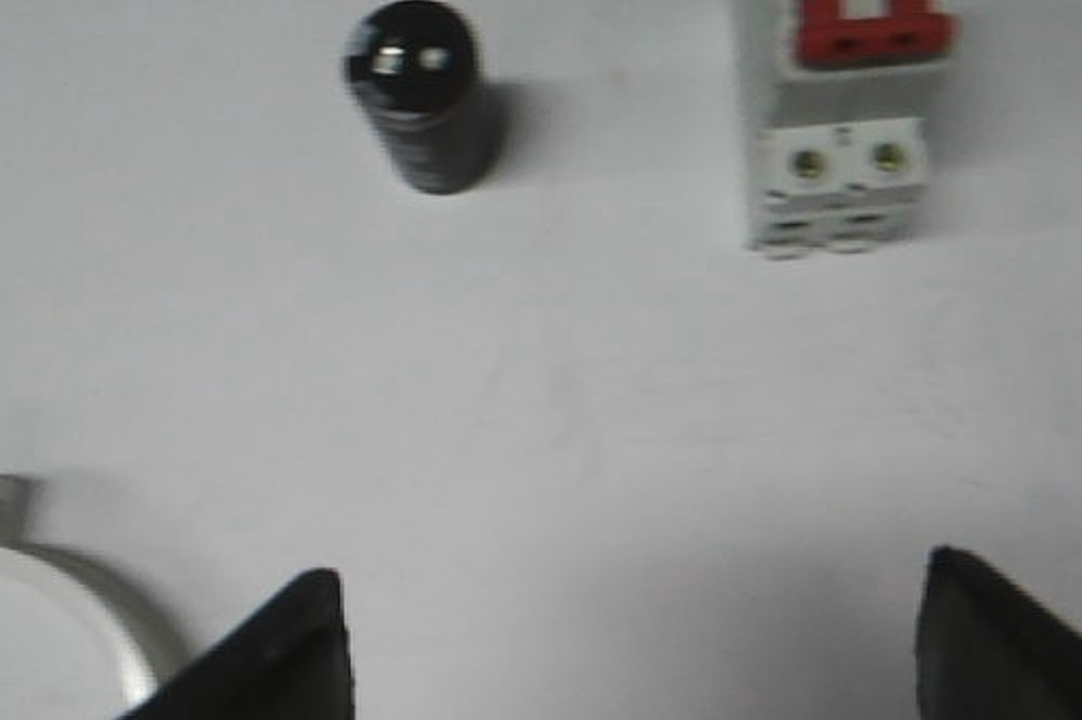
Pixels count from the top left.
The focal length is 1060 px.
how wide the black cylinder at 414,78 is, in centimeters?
2.7 cm
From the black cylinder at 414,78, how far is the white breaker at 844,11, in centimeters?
9.2 cm
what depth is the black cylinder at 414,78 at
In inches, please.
9.1 in
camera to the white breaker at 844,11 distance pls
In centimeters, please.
21.6 cm
